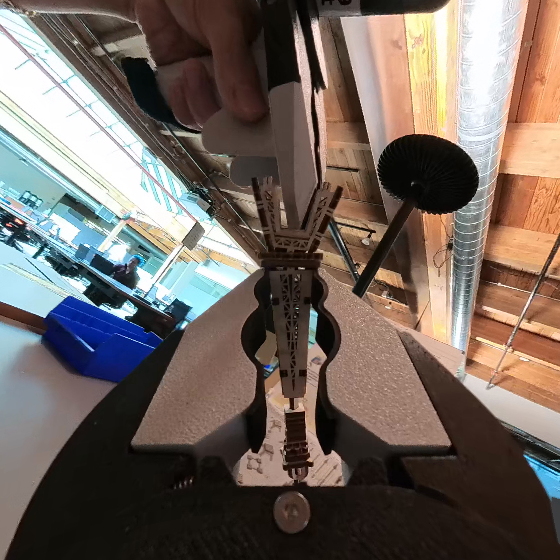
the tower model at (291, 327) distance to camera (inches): 5.3
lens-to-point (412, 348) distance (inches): 3.3
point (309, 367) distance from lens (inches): 26.7
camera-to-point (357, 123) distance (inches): 127.1
